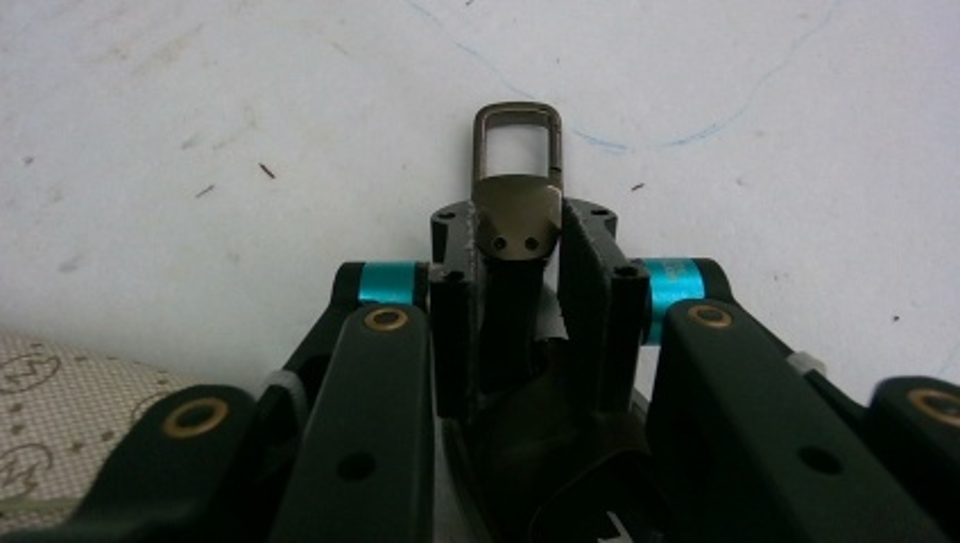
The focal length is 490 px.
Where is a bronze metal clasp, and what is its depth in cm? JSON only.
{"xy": [517, 170], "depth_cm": 12.0}
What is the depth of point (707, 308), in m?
0.070
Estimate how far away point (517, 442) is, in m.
0.083
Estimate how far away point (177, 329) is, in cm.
10.4
